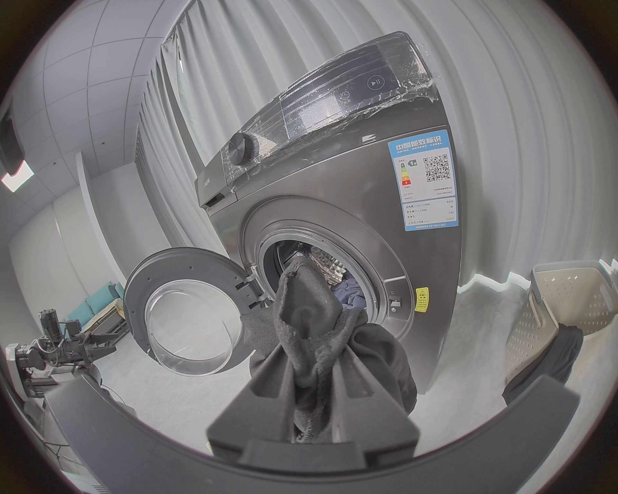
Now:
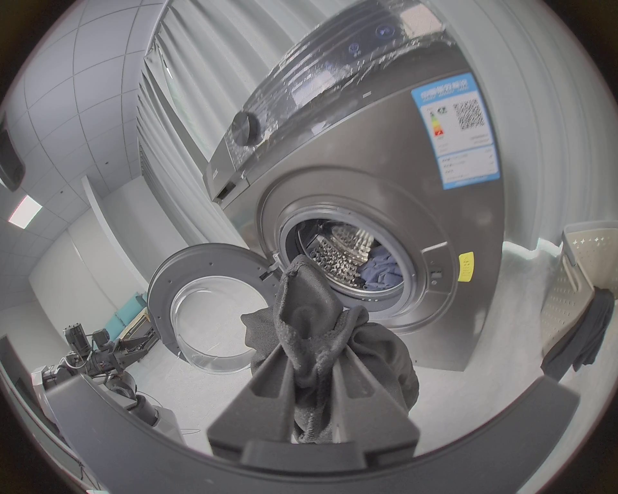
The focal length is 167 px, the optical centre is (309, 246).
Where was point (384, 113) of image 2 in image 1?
[361, 159]
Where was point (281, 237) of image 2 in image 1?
[260, 252]
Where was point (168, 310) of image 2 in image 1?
[143, 307]
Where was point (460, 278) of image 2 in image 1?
[416, 308]
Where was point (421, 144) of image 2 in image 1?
[390, 190]
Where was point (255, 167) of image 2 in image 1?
[245, 185]
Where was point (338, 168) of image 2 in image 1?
[317, 200]
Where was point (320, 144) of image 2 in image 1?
[304, 177]
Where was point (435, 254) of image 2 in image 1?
[395, 285]
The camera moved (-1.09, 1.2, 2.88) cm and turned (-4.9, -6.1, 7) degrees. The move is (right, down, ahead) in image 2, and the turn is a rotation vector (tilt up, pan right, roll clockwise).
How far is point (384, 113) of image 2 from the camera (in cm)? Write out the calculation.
Same point in image 1: (361, 159)
Lens distortion: too large to triangulate
Depth by eye ≈ 13.6 cm
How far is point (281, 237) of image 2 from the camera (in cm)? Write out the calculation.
Same point in image 1: (260, 252)
Lens distortion: small
Without the rotation = (260, 252) rotated by (4.9, 6.1, -7) degrees = (279, 242)
Shift in y = 242 - 237 = 5 px, too small to triangulate
Depth by eye ≈ 38.5 cm
